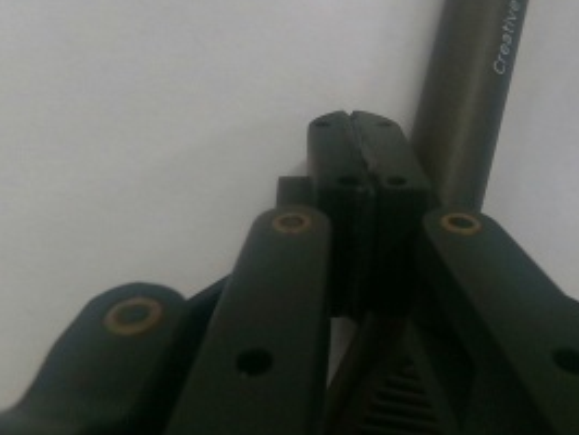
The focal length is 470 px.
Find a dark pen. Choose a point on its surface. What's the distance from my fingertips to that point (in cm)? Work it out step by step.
Where the fingertips would meet: at (338, 177), depth ≈ 10.8 cm
Dark pen: at (475, 77), depth ≈ 9.7 cm
Ahead = object depth - fingertip depth = 9.7 - 10.8 = -1.1 cm
Right of the fingertips ≈ 2.8 cm
Down from the fingertips ≈ -2.0 cm
Straight-line distance = √(ahead² + right² + down²) = √((-1.1)² + 2.8² + (-2.0)²) = 3.6 cm
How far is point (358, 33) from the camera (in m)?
0.115
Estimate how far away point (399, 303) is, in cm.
8.9
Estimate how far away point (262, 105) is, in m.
0.110
